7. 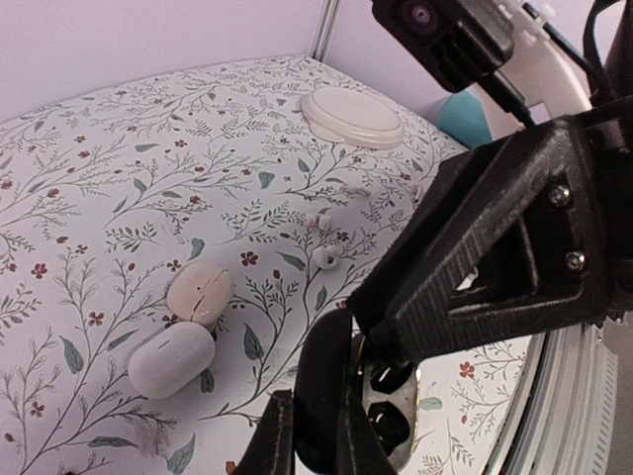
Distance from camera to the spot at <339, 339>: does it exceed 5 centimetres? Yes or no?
yes
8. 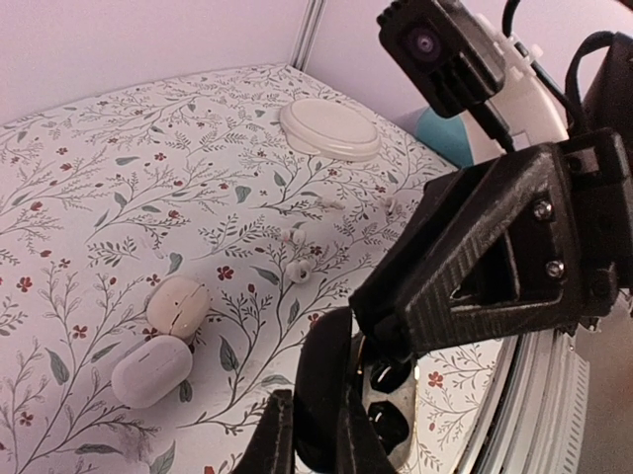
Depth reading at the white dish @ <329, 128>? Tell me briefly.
Somewhere near 52.5 centimetres.
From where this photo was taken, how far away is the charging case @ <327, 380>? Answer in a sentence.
The charging case @ <327, 380> sits about 8.7 centimetres away.
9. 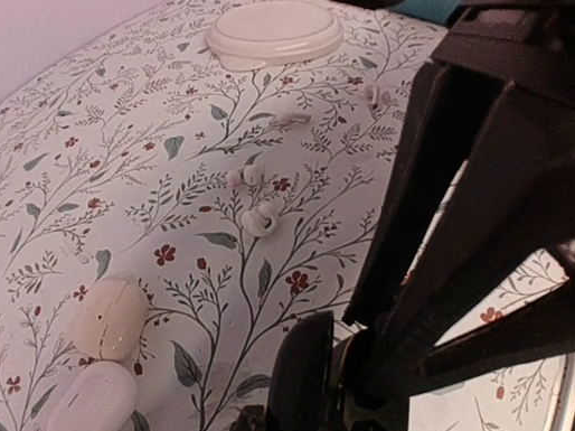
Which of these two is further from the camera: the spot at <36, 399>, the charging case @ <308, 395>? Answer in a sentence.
The farther one is the spot at <36, 399>.
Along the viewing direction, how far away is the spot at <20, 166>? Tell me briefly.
33.6 centimetres.
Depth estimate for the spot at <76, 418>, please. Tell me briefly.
Close to 16.3 centimetres.
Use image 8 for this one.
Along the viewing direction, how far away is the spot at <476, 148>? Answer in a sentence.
The depth is 14.7 centimetres.
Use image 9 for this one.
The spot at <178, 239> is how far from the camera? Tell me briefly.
26.9 centimetres from the camera.
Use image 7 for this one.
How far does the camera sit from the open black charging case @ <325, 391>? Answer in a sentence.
The camera is 8.5 centimetres from the open black charging case @ <325, 391>.
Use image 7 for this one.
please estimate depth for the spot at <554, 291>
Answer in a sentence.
It's about 9.0 centimetres away.
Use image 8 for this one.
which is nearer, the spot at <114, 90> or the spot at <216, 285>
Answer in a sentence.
The spot at <216, 285> is nearer.
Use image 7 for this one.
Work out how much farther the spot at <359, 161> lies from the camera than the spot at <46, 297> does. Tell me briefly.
Close to 25.2 centimetres.
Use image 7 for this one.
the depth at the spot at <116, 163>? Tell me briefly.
Close to 34.4 centimetres.
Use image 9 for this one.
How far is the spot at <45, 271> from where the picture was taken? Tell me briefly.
About 25.1 centimetres from the camera.
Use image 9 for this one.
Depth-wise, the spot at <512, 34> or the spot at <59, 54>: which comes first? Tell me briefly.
Closer: the spot at <512, 34>
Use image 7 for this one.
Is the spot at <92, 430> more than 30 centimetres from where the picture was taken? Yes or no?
no
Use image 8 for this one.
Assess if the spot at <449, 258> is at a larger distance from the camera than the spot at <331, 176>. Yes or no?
no
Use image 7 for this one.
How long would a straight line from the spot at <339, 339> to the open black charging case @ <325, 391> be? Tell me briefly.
Straight line: 1.7 centimetres.
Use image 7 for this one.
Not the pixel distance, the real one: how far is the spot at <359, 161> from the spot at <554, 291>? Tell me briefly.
Straight line: 39.7 centimetres.
